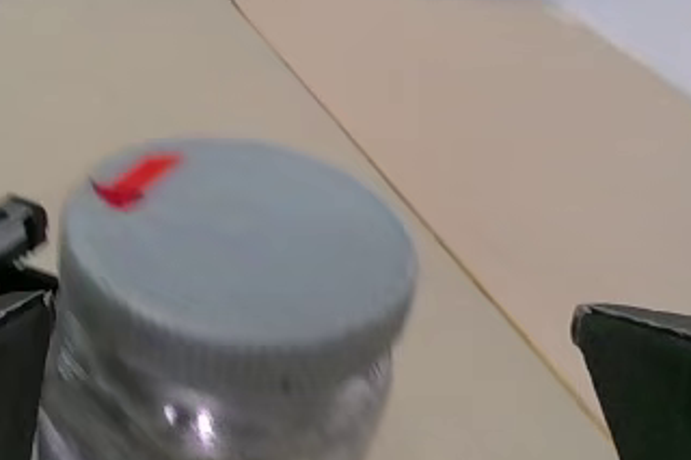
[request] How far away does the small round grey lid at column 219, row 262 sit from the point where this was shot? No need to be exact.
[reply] It's roughly 0.11 m from the lens.
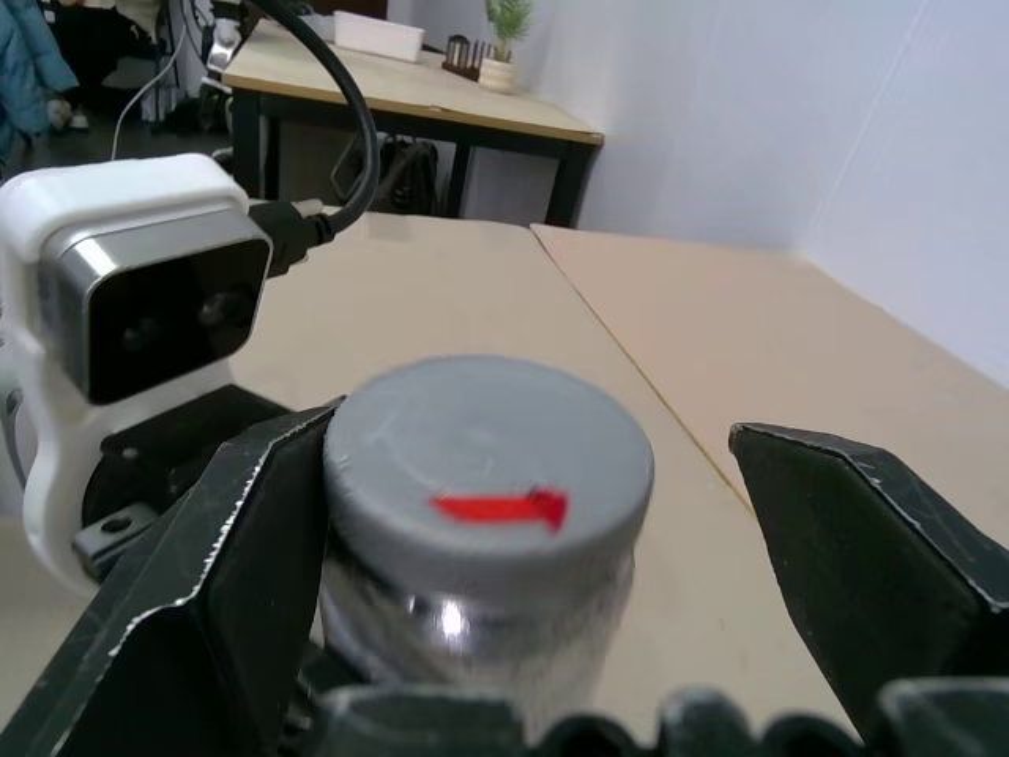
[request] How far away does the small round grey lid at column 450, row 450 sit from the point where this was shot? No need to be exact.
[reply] It's roughly 0.08 m from the lens.
